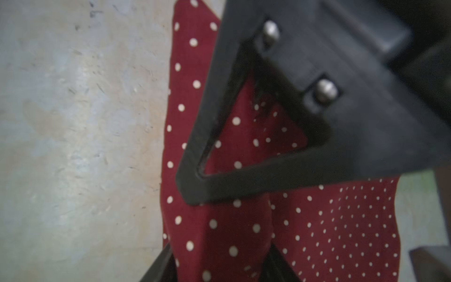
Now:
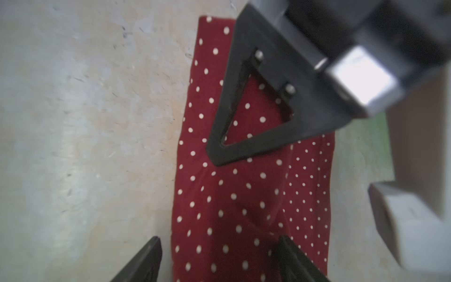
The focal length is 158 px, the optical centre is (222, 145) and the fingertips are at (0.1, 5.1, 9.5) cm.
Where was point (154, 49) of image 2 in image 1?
[132, 34]
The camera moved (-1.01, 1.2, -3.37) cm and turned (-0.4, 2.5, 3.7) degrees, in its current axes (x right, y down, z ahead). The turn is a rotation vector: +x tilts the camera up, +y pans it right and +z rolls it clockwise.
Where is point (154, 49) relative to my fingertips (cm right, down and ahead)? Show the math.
Match in image 1: (132, 34)
Lens distortion: small
Corrected for the turn = (132, 34) rotated by (0.4, -2.5, -3.7) degrees = (115, 36)
Parallax in x = 115 - 154 = -39 px
Pixels from centre = 115 - 222 = -107 px
Depth = (focal length * move right - pixels from centre * move ahead) / parallax = (158 * (-1.01) - (-107) * (-3.37)) / (-39) = (-159.58 - 360.59) / (-39) = -520.17 / (-39) = 13.3 cm
Right of the camera ≈ -5.8 cm
Down from the camera ≈ -7.5 cm
From the fingertips = (right, down, depth) - fingertips = (-5.8, -7.5, 13.3) - (0.1, 5.1, 9.5) = (-5.9, -12.6, 3.8) cm
Would closing now pinch that exact spot? no
